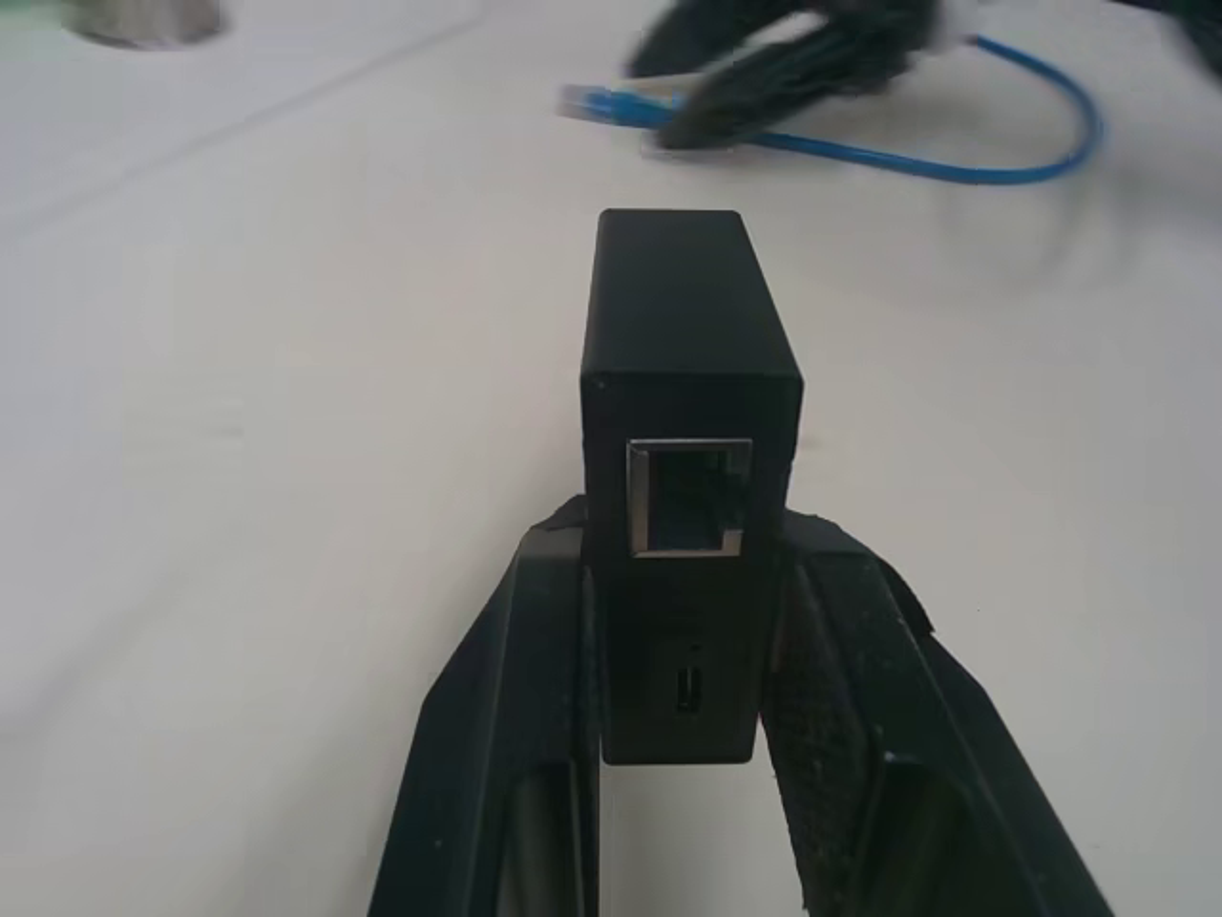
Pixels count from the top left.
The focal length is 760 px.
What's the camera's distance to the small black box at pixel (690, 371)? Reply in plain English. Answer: Somewhere near 6.9 cm.
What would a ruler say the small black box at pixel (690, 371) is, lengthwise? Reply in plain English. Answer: Looks like 7.2 cm.
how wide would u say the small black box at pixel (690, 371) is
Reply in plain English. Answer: My estimate is 1.9 cm.
